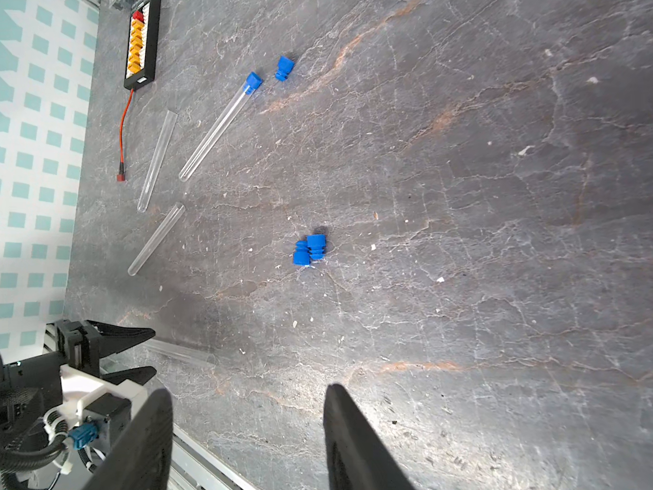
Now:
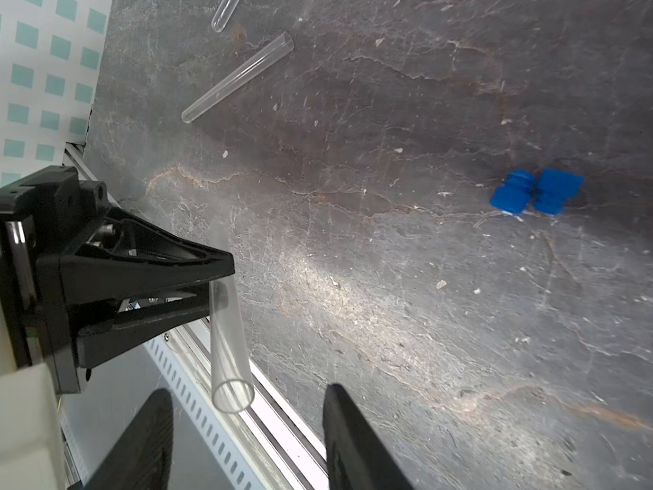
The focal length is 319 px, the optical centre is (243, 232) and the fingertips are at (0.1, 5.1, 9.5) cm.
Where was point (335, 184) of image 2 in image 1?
[225, 283]
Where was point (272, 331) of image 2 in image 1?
[216, 414]
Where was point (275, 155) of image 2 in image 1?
[189, 277]
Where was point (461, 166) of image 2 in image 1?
[280, 248]
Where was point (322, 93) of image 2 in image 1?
[205, 230]
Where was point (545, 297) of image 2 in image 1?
[339, 307]
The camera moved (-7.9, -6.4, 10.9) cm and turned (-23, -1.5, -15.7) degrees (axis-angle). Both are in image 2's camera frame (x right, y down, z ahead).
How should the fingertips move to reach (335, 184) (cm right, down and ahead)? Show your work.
Match in image 1: (225, 283)
Lens distortion: small
Without the rotation = (225, 283) rotated by (23, 1.5, 15.7) degrees = (238, 149)
Shift in x = 238 - 335 = -97 px
Pixels from centre = 238 - 243 = -5 px
Depth = (focal length * move right - pixels from centre * move ahead) / shift = (319 * (-7.9) - (-5) * 10.9) / (-97) = (-2520.1 - (-54.5)) / (-97) = -2465.6 / (-97) = 25.4 cm
Right of the camera ~ 7.3 cm
Down from the camera ~ -3.6 cm
Offset = (right, down, depth) - fingertips = (7.3, -3.6, 25.4) - (0.1, 5.1, 9.5) = (7.2, -8.7, 15.9) cm
Between the fingers? no
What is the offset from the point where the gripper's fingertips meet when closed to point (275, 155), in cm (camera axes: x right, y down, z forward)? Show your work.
Match in image 1: (189, 277)
Lens distortion: small
Without the rotation = (189, 277) rotated by (23, 1.5, 15.7) degrees = (203, 132)
Shift in x = 203 - 275 = -72 px
Pixels from centre = 203 - 243 = -40 px
Depth = (focal length * move right - pixels from centre * move ahead) / shift = (319 * (-7.9) - (-40) * 10.9) / (-72) = (-2520.1 - (-436)) / (-72) = -2084.1 / (-72) = 28.9 cm
Right of the camera ~ 2.9 cm
Down from the camera ~ -6.5 cm
Offset = (right, down, depth) - fingertips = (2.9, -6.5, 28.9) - (0.1, 5.1, 9.5) = (2.8, -11.6, 19.4) cm
Between the fingers? no
